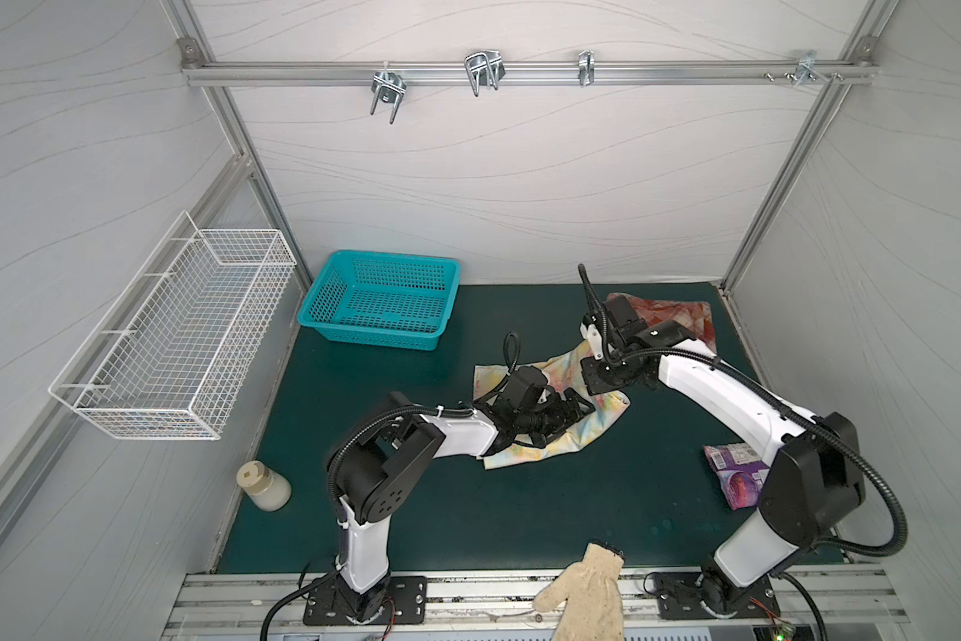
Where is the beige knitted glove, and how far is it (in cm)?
(589, 634), 71.9 cm
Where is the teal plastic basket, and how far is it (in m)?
(378, 299), 1.205 m
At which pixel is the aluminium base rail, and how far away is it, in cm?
(211, 602), 76.4 cm
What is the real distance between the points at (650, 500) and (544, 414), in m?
0.284
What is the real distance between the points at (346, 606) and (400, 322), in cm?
64.9
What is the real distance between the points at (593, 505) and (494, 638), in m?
0.289
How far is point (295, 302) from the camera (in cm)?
117.0
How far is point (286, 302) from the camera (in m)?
1.167
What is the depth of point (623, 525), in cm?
83.5
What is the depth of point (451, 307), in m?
1.055
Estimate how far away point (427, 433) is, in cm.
51.8
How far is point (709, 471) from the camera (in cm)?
90.2
